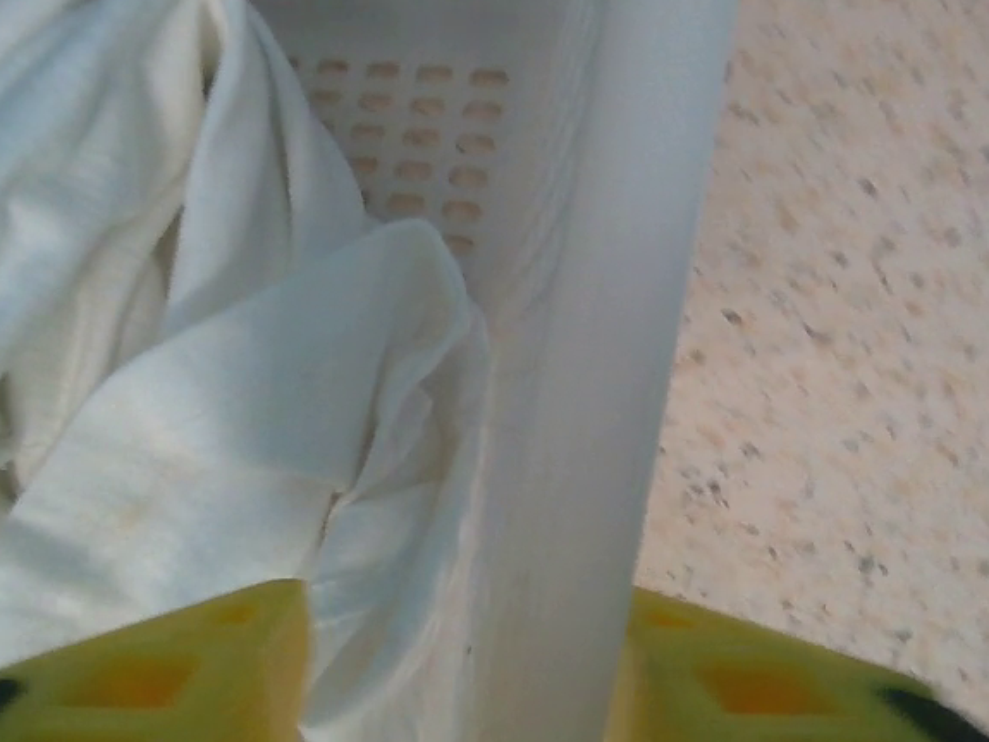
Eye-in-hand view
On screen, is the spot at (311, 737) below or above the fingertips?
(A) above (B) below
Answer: B
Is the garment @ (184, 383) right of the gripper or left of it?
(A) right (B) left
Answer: B
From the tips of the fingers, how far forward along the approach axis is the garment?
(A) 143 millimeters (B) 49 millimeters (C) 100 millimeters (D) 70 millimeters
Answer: B
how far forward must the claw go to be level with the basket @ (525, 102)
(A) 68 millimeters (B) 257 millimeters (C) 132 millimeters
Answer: C
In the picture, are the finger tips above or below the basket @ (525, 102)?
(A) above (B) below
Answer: B
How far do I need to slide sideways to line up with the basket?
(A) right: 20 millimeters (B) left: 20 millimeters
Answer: A
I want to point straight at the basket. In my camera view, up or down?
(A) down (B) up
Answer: B
